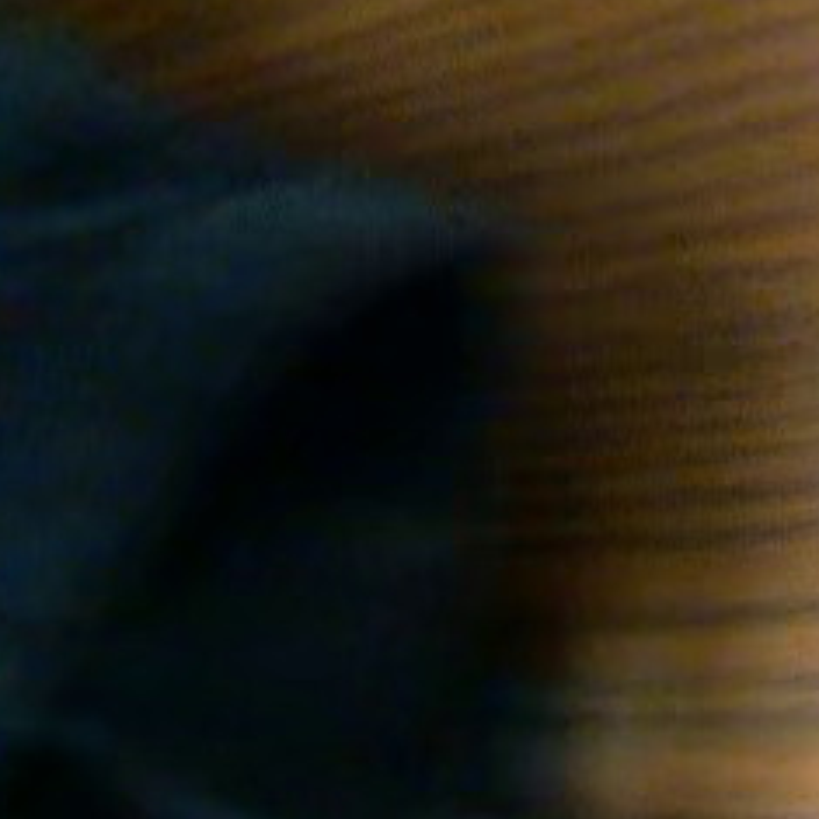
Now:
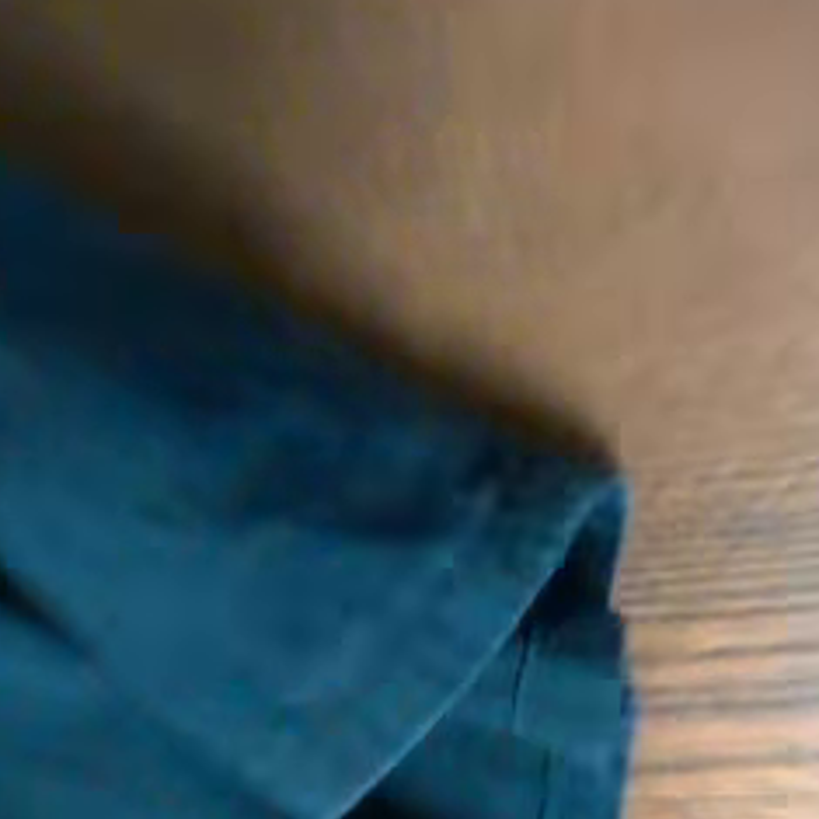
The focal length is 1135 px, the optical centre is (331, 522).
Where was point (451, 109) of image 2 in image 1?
out of view
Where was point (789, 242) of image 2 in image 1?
out of view
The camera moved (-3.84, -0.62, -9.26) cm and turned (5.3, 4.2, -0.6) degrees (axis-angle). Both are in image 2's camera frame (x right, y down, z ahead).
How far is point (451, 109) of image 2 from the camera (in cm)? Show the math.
Match in image 1: out of view, so can't triangulate
Estimated depth ≈ 17.0 cm
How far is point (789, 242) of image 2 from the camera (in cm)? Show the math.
Match in image 1: out of view, so can't triangulate
Estimated depth ≈ 16.0 cm
